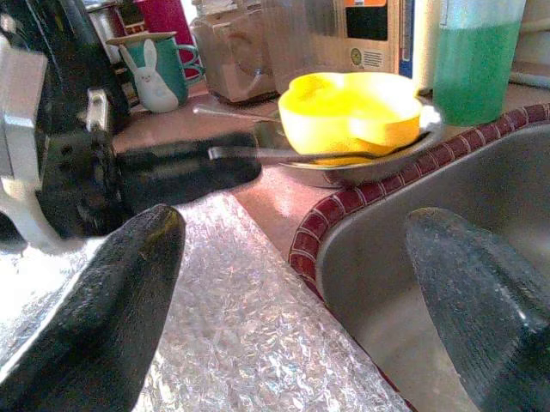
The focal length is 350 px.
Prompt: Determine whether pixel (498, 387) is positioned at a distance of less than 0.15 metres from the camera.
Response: Yes

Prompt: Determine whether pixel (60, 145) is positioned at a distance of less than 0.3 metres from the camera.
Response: Yes

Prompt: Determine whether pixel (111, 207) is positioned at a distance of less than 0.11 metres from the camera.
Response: No

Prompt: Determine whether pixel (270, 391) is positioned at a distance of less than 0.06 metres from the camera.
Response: No

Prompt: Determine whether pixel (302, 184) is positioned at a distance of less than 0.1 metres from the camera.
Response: No

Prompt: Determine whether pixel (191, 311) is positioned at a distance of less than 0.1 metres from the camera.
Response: No

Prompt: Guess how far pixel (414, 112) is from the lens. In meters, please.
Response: 0.242 metres

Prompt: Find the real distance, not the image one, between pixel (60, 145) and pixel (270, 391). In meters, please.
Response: 0.140 metres

